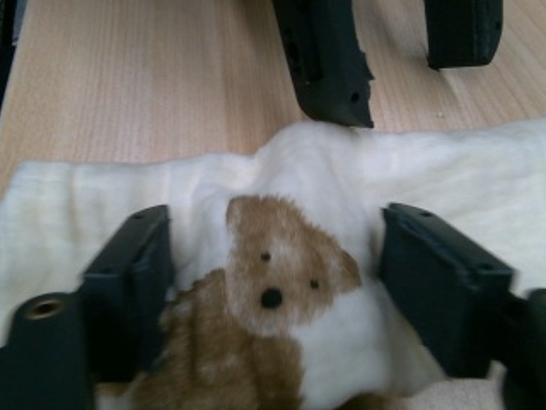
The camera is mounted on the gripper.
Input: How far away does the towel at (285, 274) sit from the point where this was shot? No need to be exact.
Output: I'd say 3 in.
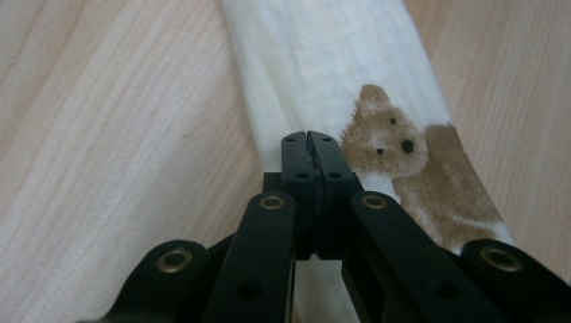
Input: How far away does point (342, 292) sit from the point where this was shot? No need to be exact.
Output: I'd say 4 in.
